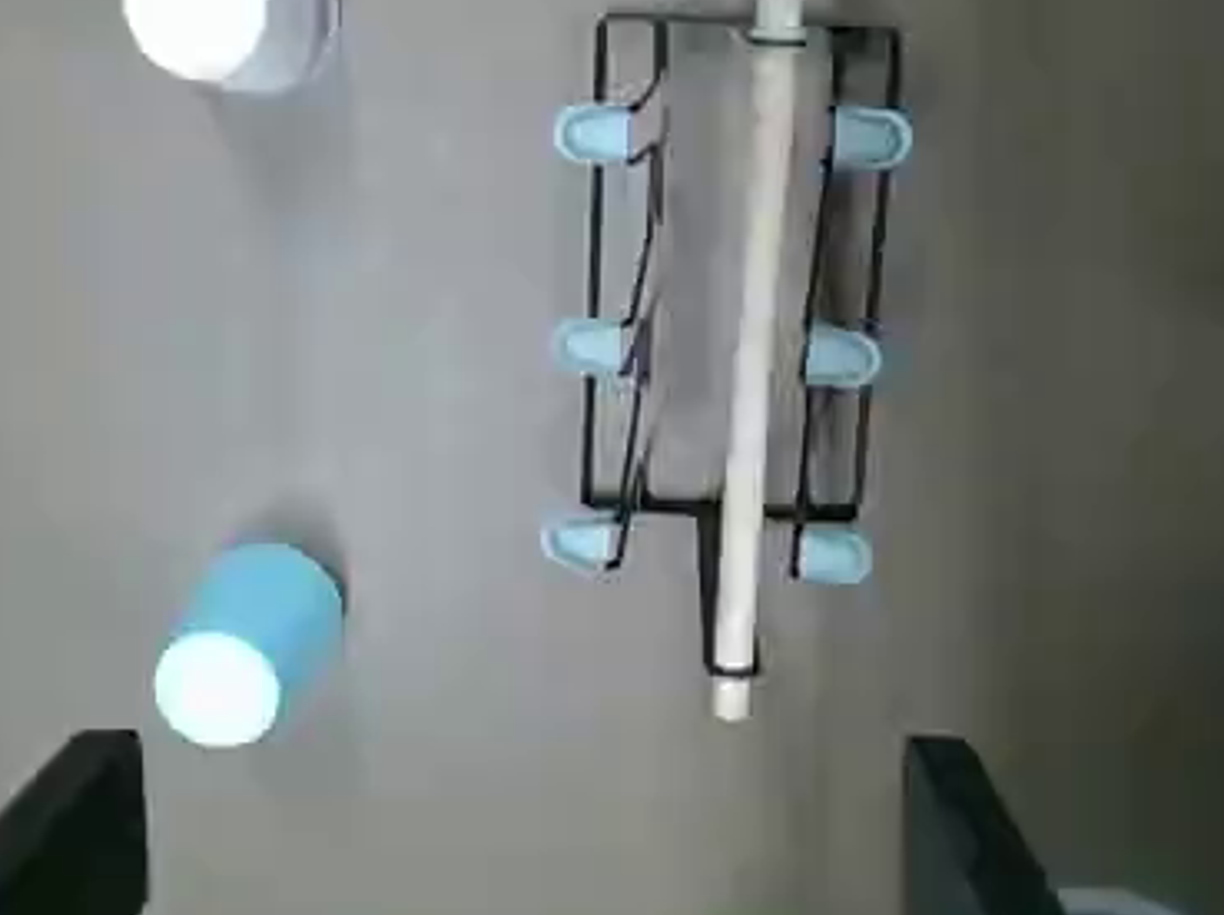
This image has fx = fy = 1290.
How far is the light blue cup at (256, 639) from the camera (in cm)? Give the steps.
Actual size ~ 9.6 cm
Opposite edges: (200, 742), (302, 556)
Size in the image = sqrt((302 - 200)**2 + (742 - 556)**2) = 212 px
Depth = focal length * actual size / size in the image = 1290 * 9.6 / 212 = 58.4 cm
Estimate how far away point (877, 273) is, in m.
0.59
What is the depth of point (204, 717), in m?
0.56
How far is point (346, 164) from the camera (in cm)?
59.3
